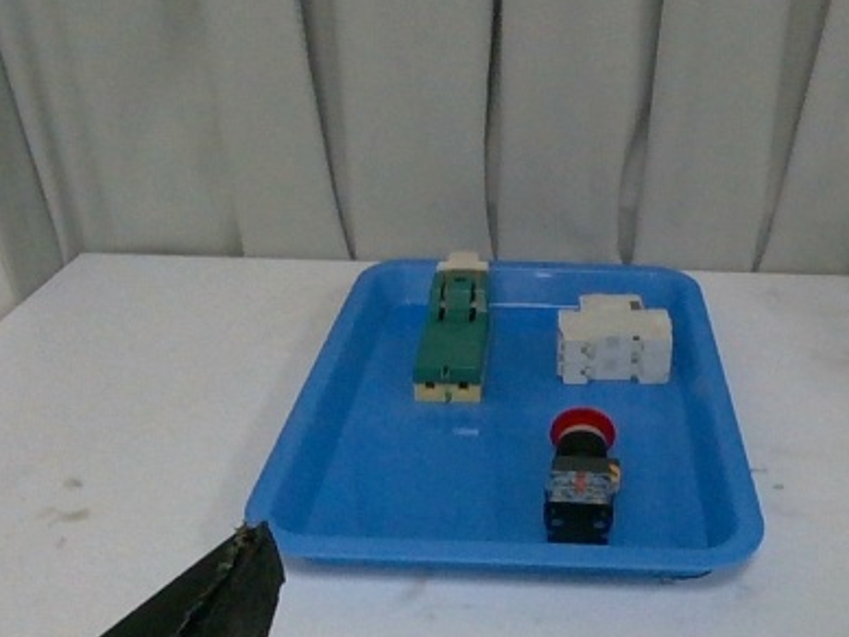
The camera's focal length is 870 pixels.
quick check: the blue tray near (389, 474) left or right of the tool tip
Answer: With respect to the fingers, the blue tray near (389, 474) is located on the left.
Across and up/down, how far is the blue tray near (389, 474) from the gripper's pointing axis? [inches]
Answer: To center the blue tray near (389, 474) on the tool axis, the gripper moves 3.8 in left and 9.9 in down.
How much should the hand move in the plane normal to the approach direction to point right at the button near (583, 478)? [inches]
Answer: To line the gripper up with the button near (583, 478) in its own frame, it should move 0.6 in right and 8.6 in down.
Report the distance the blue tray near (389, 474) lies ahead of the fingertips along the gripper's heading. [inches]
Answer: The gripper's remaining advance to be level with the blue tray near (389, 474) is 13.2 in.
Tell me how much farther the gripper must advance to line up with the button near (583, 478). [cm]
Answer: The along-axis distance from the fingertips to the button near (583, 478) works out to 29.0 cm.
